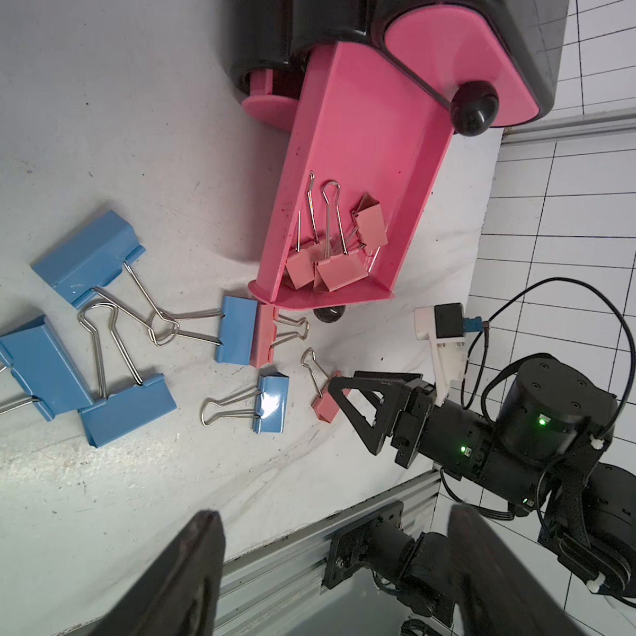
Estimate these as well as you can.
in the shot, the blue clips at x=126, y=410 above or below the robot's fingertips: above
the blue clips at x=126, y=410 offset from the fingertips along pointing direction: 11.9 cm
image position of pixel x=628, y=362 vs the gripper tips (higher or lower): higher
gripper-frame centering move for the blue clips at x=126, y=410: 12.7 cm to the left, then 6.6 cm down
